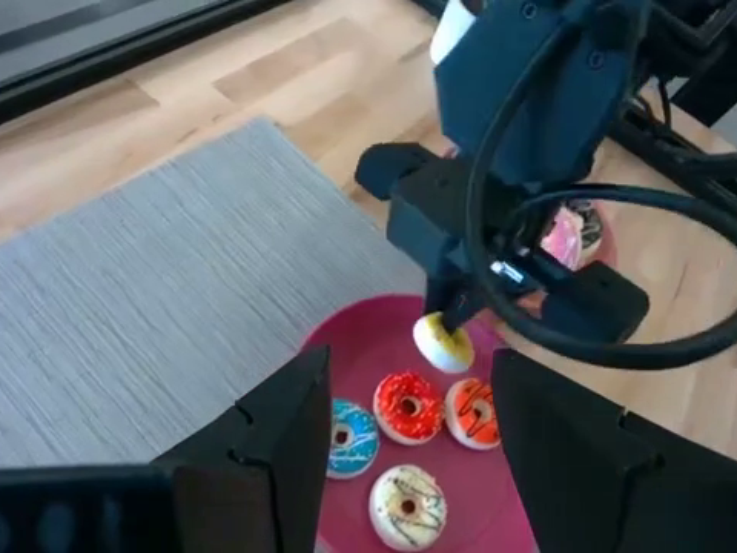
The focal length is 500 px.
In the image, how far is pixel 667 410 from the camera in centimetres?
42.4

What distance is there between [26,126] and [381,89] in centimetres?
33.6

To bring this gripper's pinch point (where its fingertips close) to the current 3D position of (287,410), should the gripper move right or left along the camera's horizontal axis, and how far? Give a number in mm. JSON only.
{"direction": "left", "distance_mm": 23}

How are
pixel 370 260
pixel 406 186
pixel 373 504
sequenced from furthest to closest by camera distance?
pixel 370 260 → pixel 373 504 → pixel 406 186

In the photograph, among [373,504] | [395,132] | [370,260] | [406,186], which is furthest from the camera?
[395,132]

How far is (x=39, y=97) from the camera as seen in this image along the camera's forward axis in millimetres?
407

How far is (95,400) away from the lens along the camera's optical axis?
307mm

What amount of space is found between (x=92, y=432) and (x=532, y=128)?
0.961 feet

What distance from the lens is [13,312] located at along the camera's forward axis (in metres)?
0.320

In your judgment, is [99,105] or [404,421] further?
[99,105]

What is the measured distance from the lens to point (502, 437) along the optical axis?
0.325 ft

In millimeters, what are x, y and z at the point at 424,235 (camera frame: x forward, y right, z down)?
(238, 27, -19)

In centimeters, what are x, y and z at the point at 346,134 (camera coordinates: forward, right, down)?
(49.6, -2.2, -14.1)

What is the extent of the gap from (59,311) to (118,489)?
0.348 metres

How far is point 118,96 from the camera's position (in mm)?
440

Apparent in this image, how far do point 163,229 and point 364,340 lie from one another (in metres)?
0.176

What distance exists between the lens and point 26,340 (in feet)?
1.028

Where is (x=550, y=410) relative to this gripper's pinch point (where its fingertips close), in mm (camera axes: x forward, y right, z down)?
(-30, 18, 1)

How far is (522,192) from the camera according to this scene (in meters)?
0.234

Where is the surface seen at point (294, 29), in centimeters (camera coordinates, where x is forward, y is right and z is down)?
(56.2, -8.4, -27.8)

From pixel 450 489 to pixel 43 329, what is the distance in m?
0.286

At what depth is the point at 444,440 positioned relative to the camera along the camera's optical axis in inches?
13.78

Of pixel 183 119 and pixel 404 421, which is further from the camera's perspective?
pixel 183 119

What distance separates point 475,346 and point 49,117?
392 millimetres

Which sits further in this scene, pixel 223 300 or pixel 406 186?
pixel 223 300

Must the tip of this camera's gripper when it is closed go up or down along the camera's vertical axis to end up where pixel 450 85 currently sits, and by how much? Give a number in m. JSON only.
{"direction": "up", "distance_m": 0.094}

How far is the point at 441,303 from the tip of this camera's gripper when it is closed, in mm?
214
